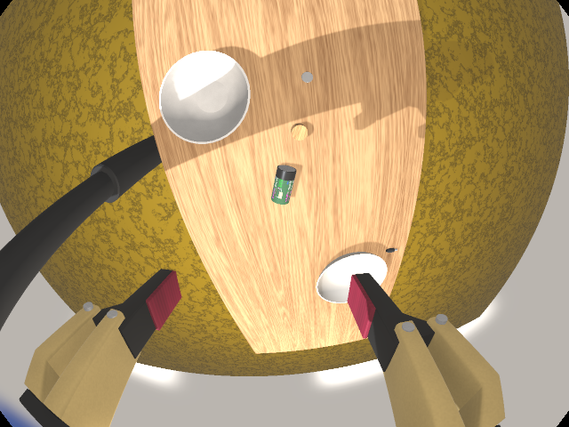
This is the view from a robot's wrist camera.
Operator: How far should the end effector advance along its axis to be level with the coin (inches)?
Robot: About 9.5 in.
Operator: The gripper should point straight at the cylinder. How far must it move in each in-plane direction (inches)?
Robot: Right by 1.4 in, then up by 4.2 in.
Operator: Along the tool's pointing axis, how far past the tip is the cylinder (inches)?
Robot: About 9.8 in.
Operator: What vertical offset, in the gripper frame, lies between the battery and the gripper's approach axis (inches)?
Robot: Up by 0.9 in.
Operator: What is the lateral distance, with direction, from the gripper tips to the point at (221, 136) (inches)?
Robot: Left by 3.0 in.
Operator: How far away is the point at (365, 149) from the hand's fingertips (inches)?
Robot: About 13.3 in.
